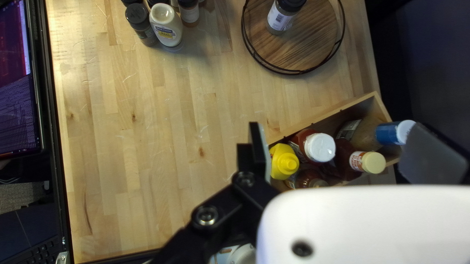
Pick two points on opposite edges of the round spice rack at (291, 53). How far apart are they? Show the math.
True size ≈ 24.7 cm
Opposite edges: (242, 37), (343, 37)
Apparent size = 343 - 242 = 101 px
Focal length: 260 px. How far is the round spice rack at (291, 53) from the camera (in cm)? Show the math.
Distance from the camera = focal length × true size / apparent size = 260 × 24.7 / 101 = 63.6 cm
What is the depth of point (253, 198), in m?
0.104
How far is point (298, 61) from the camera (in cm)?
60.1
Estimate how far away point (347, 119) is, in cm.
59.4
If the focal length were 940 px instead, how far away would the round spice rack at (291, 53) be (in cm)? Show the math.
Distance from the camera = focal length × true size / apparent size = 940 × 24.7 / 101 = 229.9 cm
